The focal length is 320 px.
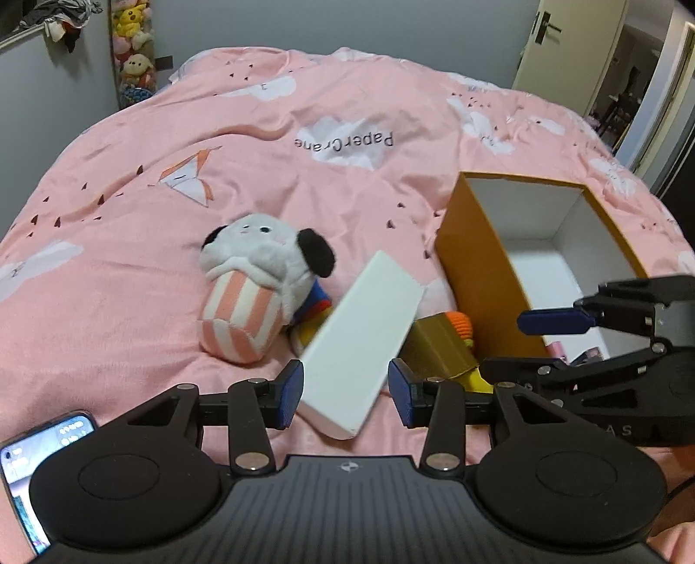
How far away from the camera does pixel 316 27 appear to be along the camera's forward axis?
139.8cm

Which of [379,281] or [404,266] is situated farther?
[404,266]

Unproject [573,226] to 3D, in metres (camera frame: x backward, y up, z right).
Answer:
(-0.384, 0.094, 0.324)

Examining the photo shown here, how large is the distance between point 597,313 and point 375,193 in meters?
0.357

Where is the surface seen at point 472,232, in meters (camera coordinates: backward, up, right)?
(-0.306, 0.059, 0.123)

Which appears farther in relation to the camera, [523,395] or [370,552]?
[523,395]

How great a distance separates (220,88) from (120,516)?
727mm

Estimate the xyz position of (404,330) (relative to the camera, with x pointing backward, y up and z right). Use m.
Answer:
(-0.260, -0.031, 0.044)

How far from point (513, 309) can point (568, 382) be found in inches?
5.36

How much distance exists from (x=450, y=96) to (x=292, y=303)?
2.021 ft

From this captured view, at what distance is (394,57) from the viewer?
1.585 metres

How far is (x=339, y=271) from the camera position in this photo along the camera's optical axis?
0.332m

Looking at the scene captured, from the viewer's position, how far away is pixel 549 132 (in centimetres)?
82.1

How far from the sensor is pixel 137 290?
0.645 feet

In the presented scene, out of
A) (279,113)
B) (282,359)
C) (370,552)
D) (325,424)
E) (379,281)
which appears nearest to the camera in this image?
(370,552)

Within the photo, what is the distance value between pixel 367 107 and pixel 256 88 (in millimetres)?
224

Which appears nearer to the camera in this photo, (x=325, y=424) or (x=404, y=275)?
(x=325, y=424)

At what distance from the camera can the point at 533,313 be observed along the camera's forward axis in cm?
20.9

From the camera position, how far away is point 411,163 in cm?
49.6

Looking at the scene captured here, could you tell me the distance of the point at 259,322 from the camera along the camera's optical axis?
0.639 ft

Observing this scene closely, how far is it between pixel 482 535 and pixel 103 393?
0.184m

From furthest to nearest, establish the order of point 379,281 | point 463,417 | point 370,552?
point 379,281 > point 463,417 > point 370,552

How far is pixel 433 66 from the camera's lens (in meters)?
1.635
